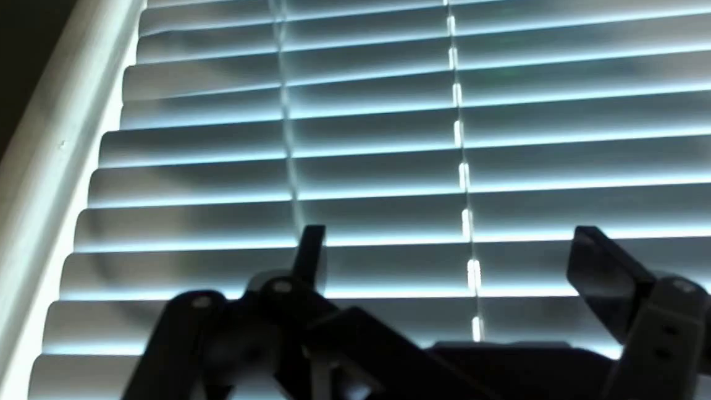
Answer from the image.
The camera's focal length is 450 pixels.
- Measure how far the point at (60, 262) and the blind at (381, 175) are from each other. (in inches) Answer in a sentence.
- They're about 7.0 inches apart.
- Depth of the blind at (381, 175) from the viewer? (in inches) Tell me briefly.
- Depth: 9.3 inches.
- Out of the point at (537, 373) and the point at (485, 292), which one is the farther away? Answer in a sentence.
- The point at (485, 292) is the more distant one.
